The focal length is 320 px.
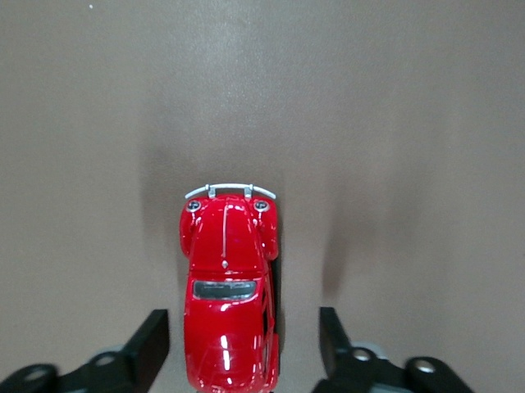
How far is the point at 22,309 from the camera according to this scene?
0.173 m

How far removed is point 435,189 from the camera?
0.155m

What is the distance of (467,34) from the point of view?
14.6 cm

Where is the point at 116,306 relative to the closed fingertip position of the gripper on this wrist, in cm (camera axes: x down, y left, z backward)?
(-0.5, 7.0, -0.6)

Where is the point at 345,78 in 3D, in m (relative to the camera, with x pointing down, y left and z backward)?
(-0.058, -0.038, -0.151)

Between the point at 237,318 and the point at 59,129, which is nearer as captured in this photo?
the point at 237,318

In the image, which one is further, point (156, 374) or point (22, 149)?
point (22, 149)

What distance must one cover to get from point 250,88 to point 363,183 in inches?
2.81

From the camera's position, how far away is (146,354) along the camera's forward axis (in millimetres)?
127

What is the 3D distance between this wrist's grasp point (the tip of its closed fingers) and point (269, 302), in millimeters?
30

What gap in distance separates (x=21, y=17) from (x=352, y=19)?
0.523 feet

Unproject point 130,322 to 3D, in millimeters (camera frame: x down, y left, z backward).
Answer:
(66, 73, -171)

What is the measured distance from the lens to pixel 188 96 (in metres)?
0.155

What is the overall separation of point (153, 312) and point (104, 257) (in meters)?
0.043

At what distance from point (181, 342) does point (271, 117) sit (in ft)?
0.420

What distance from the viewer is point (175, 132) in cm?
15.8

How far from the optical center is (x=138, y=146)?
15.9cm

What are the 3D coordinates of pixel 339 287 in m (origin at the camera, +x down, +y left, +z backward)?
(0.045, -0.038, -0.164)

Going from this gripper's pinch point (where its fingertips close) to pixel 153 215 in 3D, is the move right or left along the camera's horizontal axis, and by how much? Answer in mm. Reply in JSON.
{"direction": "left", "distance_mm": 47}

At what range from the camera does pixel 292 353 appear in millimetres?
170

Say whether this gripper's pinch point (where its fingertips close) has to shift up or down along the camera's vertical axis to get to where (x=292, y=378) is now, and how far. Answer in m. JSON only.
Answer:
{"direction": "down", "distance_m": 0.035}

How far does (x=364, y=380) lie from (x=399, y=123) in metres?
0.113

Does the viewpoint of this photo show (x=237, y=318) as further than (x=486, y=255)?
No

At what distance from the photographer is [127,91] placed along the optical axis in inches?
6.14

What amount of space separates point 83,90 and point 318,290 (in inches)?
6.16
